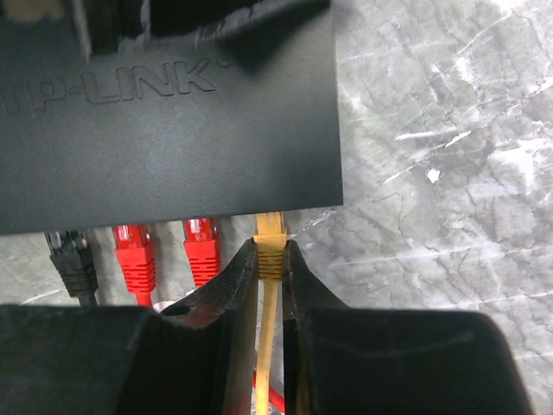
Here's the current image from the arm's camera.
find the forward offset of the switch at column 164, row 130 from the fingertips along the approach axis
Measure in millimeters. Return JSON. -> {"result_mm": 12}
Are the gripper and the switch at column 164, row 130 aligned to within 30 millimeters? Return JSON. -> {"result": false}
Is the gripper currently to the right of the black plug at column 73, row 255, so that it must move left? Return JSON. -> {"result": true}
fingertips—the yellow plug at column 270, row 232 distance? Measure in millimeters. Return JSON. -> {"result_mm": 14}
